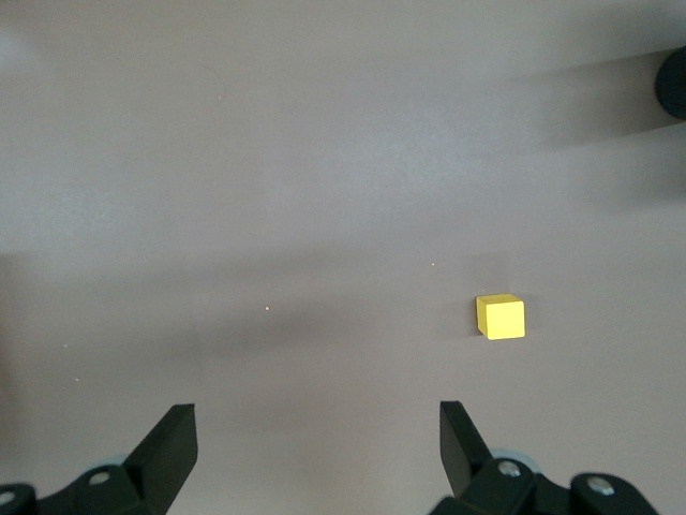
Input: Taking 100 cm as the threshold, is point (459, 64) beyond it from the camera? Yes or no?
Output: No
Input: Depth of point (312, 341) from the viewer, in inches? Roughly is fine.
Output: About 24 in.
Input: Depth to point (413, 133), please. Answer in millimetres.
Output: Point (413, 133) sits about 565 mm away.
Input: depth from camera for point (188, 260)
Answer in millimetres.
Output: Approximately 599 mm.
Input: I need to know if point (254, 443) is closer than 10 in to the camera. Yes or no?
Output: No
